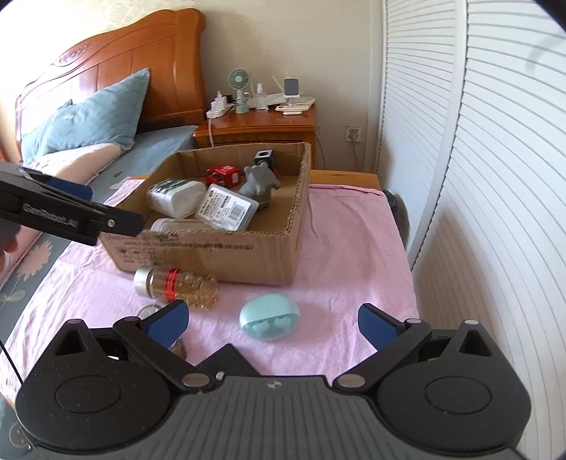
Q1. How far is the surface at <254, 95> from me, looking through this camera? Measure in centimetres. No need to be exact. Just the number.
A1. 107

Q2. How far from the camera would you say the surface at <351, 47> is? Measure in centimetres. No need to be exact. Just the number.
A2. 93

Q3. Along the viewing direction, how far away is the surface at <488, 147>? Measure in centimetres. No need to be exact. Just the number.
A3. 30

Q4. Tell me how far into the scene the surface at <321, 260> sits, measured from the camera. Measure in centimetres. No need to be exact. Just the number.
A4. 32

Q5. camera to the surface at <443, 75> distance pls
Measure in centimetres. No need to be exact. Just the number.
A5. 44

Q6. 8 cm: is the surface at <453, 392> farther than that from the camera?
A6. No.

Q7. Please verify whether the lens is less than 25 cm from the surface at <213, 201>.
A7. No.

